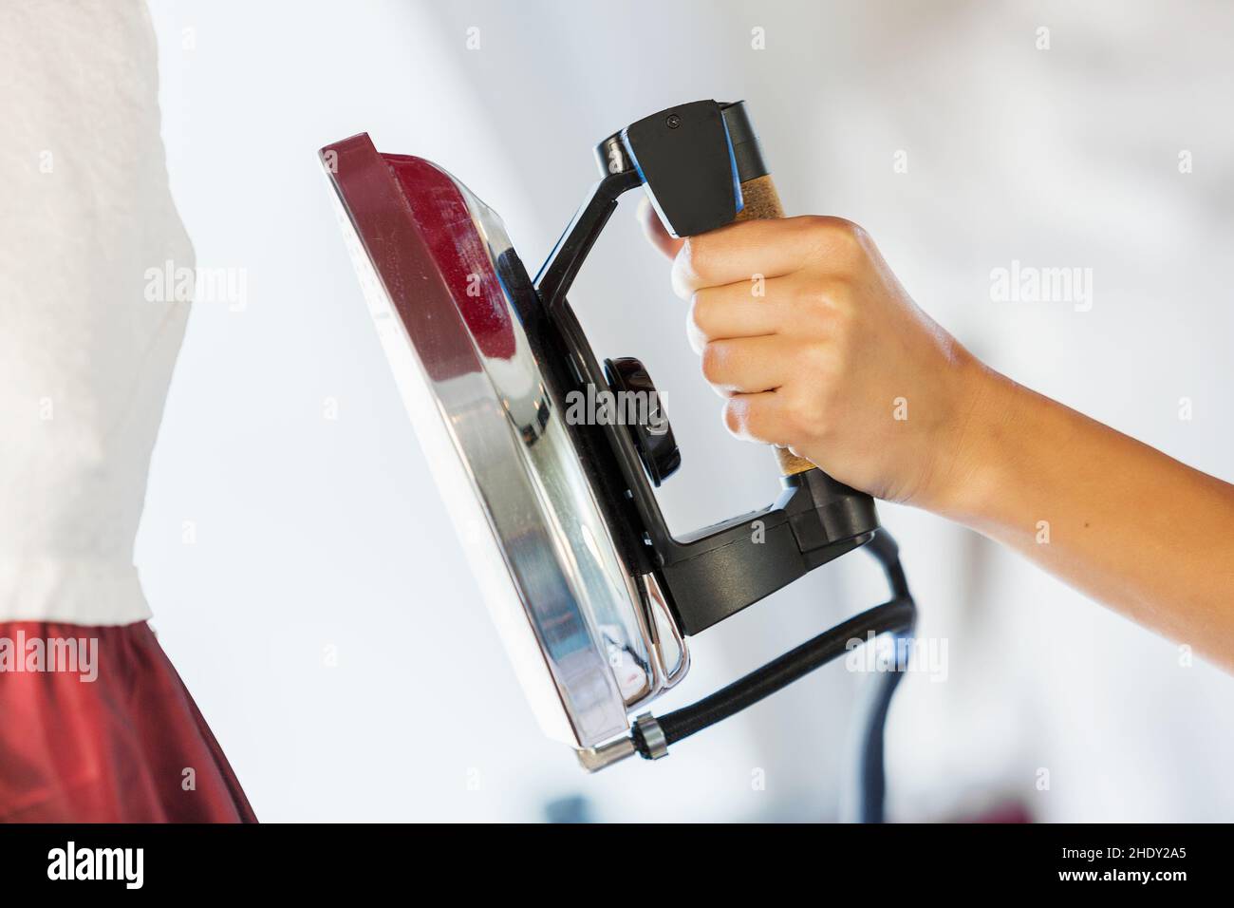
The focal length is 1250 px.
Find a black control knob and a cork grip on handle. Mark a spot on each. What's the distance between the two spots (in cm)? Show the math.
Black control knob: pixel (643, 416), depth ≈ 44.4 cm
Cork grip on handle: pixel (754, 212), depth ≈ 45.4 cm
Difference in the image plane ≈ 8.5 cm
Depth difference = 45.4 − 44.4 = 1.0 cm
Total distance = √(difference in the image plane² + depth difference²) = √(8.5² + 1.0²) = 8.6 cm
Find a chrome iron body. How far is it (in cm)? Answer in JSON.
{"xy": [505, 446], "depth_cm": 39.5}
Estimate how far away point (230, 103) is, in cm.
65.1
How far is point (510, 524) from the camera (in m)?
0.40
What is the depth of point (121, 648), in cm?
42.5
